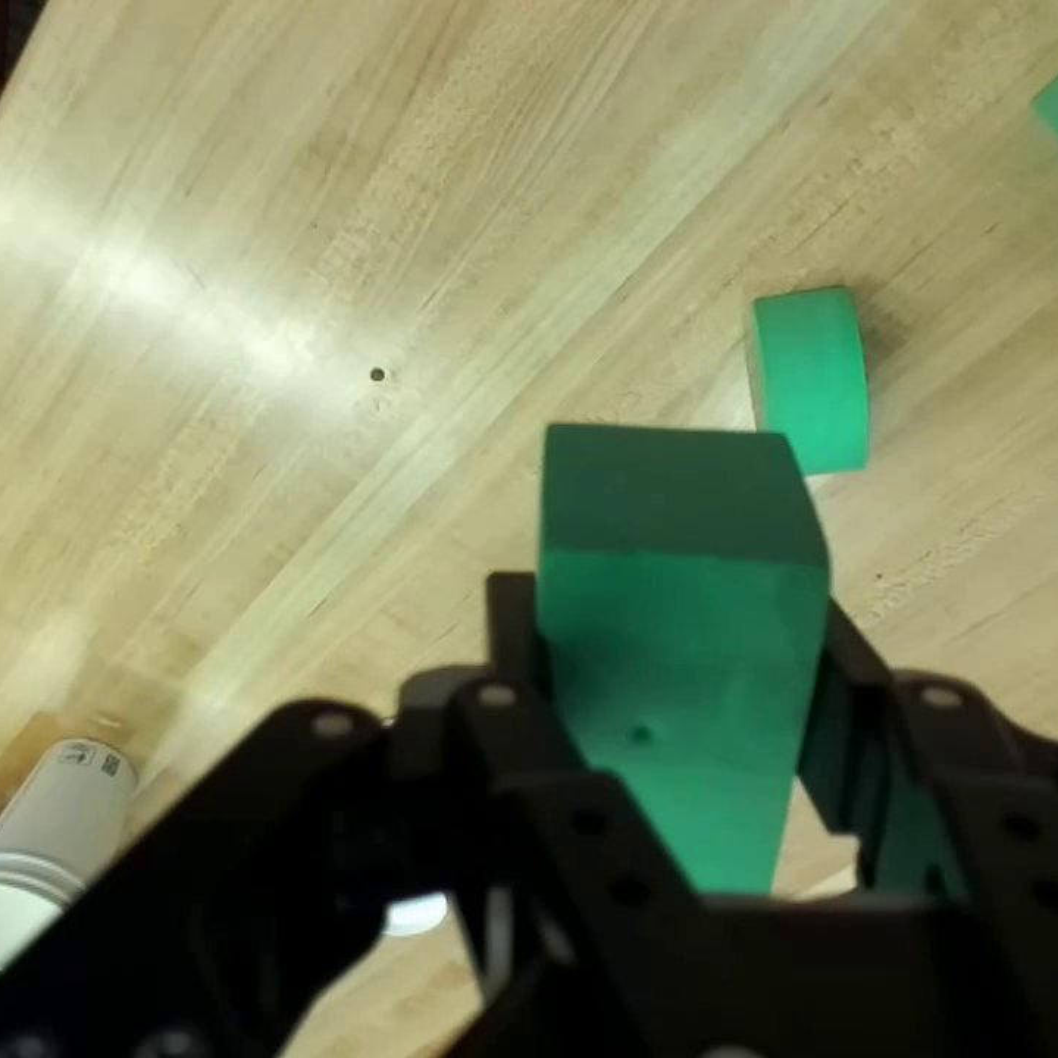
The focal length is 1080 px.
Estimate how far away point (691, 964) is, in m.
0.076
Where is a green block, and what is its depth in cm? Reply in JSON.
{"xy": [692, 698], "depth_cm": 14.7}
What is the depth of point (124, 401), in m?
0.494
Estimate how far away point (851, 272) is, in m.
0.426
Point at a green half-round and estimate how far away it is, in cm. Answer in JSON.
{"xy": [814, 378], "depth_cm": 41.3}
